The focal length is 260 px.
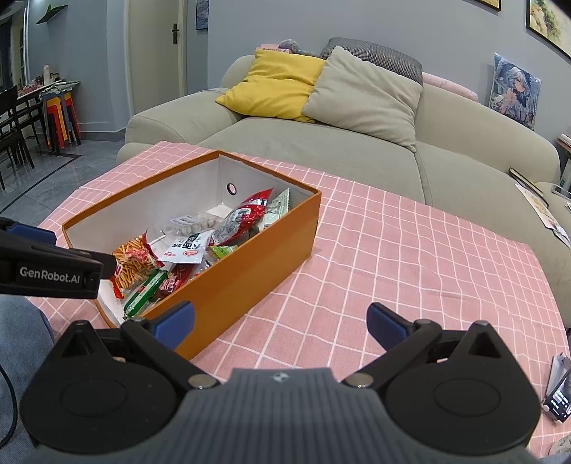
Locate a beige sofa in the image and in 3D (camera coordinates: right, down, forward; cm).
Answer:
[321, 142], at (12.3, -30.1, 78.0)

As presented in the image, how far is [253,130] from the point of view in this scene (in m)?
0.849

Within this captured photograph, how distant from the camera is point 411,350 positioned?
6.8cm

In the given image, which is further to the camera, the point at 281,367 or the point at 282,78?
the point at 282,78

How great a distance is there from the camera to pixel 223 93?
104.9 cm

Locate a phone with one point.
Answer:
[559,396]

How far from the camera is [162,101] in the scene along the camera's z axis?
2.279m

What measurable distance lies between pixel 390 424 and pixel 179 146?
0.820 meters

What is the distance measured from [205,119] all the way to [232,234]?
0.701m

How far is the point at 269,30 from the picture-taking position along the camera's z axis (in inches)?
44.66

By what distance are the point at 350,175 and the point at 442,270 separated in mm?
341

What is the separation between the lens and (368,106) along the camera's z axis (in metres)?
0.855

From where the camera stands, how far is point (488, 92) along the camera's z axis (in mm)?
914

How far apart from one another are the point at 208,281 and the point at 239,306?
80mm

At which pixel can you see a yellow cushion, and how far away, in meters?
[278, 82], 0.955 meters

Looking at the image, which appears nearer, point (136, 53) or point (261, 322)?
point (261, 322)

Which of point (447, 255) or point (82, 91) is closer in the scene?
point (447, 255)

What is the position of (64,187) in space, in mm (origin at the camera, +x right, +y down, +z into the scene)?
(-1438, -355, 1326)

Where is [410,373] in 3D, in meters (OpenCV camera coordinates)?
(0.032, 0.033, 0.055)

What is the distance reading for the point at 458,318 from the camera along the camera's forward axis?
0.322 meters
